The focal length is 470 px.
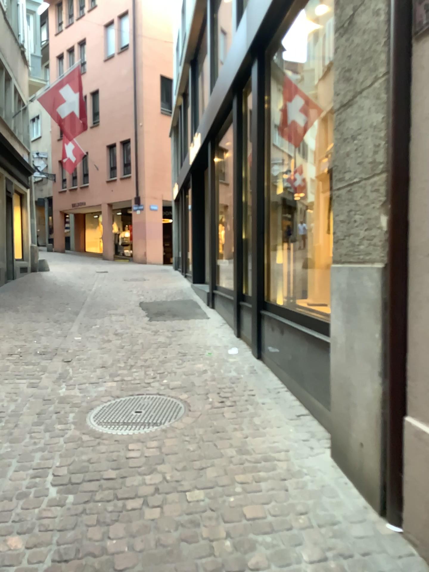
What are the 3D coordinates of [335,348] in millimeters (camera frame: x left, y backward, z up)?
(-667, -2588, -378)

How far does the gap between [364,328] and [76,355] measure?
3.46 metres

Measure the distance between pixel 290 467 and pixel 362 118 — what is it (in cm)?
185

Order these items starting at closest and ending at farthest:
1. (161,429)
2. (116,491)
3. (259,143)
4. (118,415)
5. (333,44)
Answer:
(116,491), (333,44), (161,429), (118,415), (259,143)

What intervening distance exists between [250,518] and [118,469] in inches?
33.2

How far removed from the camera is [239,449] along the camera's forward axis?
2.81 m

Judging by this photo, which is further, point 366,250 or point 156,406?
point 156,406

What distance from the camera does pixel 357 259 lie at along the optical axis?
91.2 inches

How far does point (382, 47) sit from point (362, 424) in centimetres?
174

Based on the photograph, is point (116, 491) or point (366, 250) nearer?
point (366, 250)

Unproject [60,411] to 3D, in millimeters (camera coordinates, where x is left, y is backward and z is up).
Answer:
(1129, -3475, -968)

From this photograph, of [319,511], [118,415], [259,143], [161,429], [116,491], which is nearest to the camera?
[319,511]

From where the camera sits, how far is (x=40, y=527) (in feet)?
6.96

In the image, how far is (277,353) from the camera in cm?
416

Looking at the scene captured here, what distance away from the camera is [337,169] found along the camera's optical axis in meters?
2.46

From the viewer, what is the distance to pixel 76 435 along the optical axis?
3.06 meters

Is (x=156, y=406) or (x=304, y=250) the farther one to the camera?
(x=304, y=250)

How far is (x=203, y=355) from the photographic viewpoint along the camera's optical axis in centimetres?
495

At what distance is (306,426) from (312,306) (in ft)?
6.35

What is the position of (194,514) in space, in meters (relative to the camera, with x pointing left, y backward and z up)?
(0.09, -2.19, -1.09)

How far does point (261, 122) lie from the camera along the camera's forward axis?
15.6ft

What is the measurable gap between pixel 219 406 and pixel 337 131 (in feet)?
6.89

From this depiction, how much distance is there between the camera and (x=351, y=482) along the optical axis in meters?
2.41
